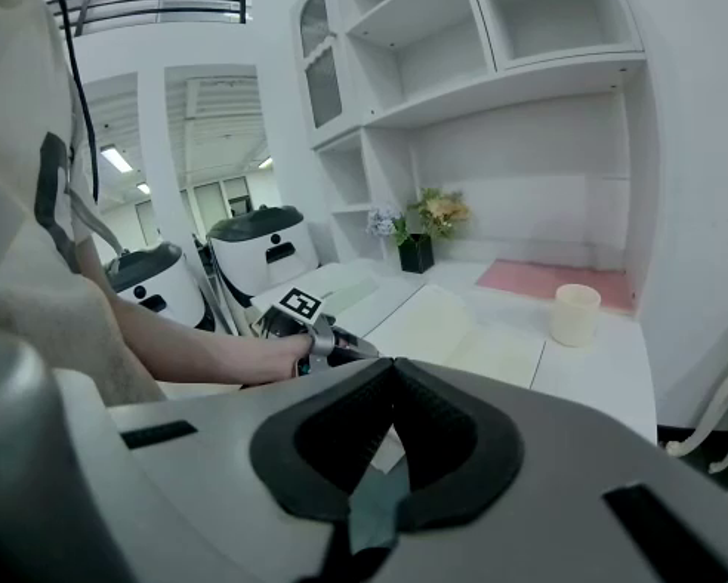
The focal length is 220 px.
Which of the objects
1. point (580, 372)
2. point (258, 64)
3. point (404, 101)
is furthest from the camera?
point (258, 64)

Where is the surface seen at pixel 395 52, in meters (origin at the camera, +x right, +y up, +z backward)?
(0.085, 0.857, -0.527)

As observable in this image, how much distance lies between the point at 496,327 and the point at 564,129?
0.553m

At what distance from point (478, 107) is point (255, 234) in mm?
1076

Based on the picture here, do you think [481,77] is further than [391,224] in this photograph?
No

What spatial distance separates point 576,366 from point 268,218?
1271 mm

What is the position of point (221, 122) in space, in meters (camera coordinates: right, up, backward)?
(-2.196, 2.337, -2.457)

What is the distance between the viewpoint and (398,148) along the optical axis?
0.660m

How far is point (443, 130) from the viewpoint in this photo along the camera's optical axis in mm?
592

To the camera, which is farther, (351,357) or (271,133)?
(271,133)

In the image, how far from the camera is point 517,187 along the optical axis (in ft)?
1.689

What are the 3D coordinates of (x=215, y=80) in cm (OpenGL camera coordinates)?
(-152.1, 189.0, -137.9)

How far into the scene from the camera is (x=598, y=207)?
1.220ft

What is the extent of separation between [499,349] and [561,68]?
0.537 m

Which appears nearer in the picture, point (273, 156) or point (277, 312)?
point (277, 312)

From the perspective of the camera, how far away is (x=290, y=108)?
112.8 centimetres

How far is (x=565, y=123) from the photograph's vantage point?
1.088ft

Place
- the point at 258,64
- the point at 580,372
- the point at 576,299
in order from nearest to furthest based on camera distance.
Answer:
the point at 580,372 < the point at 576,299 < the point at 258,64

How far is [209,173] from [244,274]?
4765 millimetres

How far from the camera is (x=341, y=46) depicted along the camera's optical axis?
436 millimetres

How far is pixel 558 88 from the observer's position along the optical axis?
25.4 centimetres

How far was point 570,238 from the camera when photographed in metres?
0.463

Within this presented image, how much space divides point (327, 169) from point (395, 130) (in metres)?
0.308
